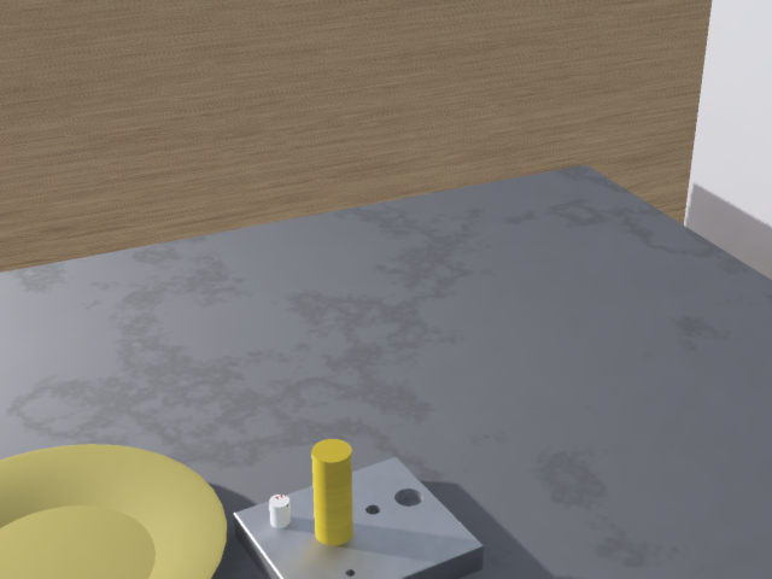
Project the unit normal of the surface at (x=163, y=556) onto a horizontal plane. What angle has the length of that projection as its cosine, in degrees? 64
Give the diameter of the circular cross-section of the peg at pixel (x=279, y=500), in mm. 10
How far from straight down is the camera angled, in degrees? 62
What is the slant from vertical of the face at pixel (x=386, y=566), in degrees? 90
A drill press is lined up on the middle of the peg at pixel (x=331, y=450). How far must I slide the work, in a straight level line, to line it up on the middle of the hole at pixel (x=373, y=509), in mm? 26
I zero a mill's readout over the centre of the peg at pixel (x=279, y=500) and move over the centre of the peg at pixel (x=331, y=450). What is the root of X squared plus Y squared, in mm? 28
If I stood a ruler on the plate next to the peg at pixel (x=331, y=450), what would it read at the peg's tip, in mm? 49
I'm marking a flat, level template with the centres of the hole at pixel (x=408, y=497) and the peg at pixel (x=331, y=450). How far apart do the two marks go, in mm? 46
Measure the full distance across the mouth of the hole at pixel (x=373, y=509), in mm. 7
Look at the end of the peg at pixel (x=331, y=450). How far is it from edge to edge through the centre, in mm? 19
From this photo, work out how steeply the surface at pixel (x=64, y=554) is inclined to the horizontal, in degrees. 0
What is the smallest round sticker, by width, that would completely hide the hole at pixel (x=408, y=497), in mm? 14
